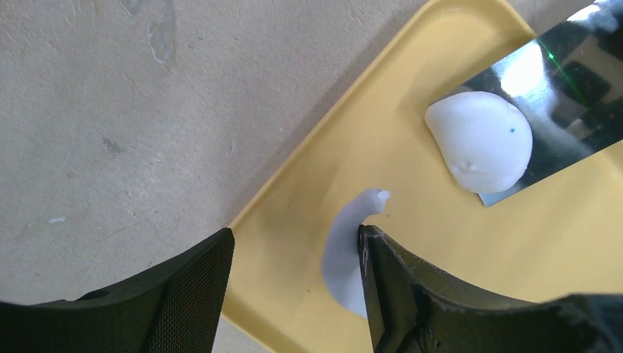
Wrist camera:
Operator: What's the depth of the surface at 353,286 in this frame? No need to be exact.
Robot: 18 centimetres
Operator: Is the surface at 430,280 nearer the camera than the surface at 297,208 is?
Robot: yes
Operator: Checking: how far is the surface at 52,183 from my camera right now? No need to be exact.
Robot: 17 centimetres
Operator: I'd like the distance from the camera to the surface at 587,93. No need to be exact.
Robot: 16 centimetres
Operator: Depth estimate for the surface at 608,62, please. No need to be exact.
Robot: 16 centimetres
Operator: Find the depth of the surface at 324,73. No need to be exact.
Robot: 17 centimetres
